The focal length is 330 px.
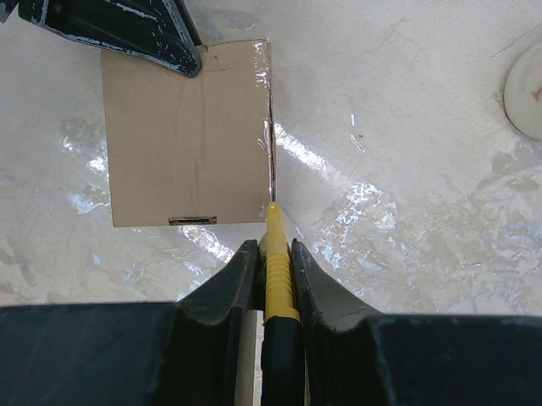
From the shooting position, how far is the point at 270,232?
154mm

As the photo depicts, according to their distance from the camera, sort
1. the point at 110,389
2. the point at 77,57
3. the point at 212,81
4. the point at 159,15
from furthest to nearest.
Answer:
the point at 77,57
the point at 212,81
the point at 159,15
the point at 110,389

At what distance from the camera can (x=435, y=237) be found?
0.28 m

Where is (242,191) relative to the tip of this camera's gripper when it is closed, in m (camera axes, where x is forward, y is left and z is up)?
(0.057, 0.020, 0.028)

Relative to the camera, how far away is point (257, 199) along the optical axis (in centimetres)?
20.7

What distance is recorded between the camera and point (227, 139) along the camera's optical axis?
20.3cm

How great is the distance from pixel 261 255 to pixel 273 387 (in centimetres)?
6.0

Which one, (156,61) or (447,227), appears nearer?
(156,61)

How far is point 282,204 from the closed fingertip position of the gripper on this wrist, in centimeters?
12.3

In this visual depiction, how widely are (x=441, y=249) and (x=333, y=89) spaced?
16.1cm

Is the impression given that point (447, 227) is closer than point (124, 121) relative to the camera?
No

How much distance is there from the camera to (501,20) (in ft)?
0.85

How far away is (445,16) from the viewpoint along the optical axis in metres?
0.26

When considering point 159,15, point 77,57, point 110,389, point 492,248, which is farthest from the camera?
point 492,248

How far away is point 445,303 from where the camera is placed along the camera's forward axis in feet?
0.94

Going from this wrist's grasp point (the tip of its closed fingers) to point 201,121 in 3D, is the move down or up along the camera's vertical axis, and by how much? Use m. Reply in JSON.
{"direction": "up", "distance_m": 0.071}

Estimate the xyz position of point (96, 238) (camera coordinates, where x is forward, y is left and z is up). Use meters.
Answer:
(0.269, 0.148, -0.025)

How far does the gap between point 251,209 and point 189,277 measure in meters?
0.10

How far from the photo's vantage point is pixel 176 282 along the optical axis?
10.85 inches

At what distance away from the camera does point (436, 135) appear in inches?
10.53

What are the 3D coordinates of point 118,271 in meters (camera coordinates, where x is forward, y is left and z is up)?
(0.273, 0.131, -0.052)

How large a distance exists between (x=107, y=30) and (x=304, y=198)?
0.17 meters

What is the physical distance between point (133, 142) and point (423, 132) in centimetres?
21.6

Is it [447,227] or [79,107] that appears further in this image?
[447,227]

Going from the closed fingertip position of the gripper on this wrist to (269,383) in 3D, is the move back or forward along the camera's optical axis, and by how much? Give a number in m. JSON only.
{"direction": "back", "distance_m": 0.072}

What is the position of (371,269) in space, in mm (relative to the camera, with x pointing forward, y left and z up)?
(280, -79, -52)

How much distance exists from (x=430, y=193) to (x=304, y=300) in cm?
22.6
